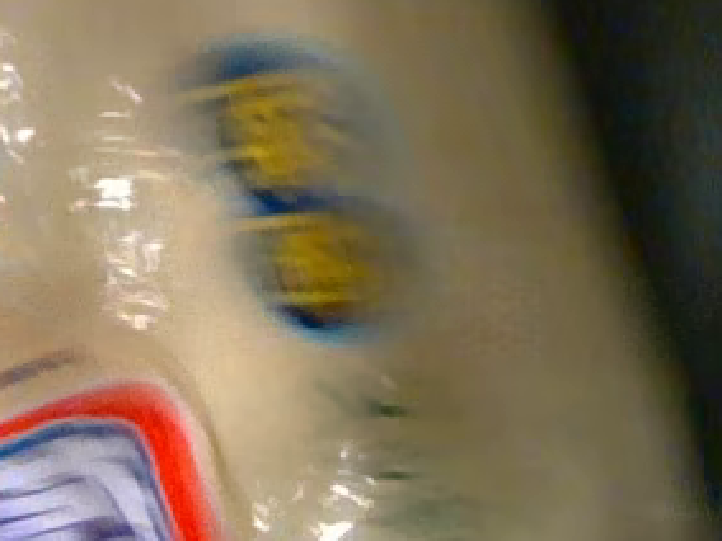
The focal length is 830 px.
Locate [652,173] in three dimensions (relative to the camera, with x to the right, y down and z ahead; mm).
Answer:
(29, -10, 83)

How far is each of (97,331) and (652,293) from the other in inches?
2.44

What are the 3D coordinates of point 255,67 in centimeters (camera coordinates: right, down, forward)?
(-1.0, -2.0, 8.3)

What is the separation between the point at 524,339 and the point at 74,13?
5.7 centimetres

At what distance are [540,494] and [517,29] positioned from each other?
0.166ft

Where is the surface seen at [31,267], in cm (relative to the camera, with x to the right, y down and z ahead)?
(-3.7, 0.0, 9.5)

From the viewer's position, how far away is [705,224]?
83 millimetres

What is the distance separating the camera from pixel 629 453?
9.2 cm

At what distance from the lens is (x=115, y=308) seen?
9.5 cm

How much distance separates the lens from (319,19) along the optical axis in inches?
3.19

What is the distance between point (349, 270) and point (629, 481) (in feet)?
0.132

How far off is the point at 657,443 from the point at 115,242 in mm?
64

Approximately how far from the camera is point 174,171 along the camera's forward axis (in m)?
0.088

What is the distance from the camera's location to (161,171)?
89 millimetres

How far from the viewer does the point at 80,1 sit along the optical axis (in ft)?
0.271

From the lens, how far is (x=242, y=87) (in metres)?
0.084

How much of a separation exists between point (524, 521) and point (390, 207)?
0.040 meters

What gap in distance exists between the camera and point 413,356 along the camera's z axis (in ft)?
0.299
